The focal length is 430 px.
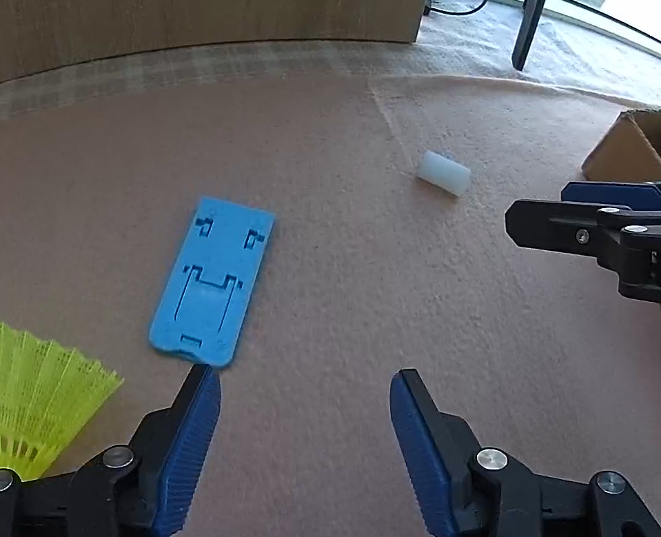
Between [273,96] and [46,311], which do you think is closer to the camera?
[46,311]

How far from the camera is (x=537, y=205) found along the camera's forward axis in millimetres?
146

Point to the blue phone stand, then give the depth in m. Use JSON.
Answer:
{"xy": [211, 290], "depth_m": 0.178}

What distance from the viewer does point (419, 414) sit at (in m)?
0.09

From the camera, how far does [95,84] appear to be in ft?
0.76

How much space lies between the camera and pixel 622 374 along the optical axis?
0.692 feet

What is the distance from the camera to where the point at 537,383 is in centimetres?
19.6

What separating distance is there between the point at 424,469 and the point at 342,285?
0.12 m

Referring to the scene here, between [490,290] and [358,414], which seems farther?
[490,290]

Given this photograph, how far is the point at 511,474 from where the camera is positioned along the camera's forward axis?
0.221 ft

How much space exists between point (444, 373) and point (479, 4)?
0.45m

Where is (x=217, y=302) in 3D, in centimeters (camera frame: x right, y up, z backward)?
(-4.8, -1.5, -17.6)

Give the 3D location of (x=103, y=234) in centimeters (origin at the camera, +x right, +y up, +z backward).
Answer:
(-11.0, 1.7, -18.5)

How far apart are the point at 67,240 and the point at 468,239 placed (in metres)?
0.21

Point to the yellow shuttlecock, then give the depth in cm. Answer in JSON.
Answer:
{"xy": [28, 407], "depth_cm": 10.8}

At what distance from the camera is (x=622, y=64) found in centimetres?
48.4

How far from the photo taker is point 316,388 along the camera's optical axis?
6.84 inches

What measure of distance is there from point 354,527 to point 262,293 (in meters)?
0.11

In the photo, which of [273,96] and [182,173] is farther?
[273,96]
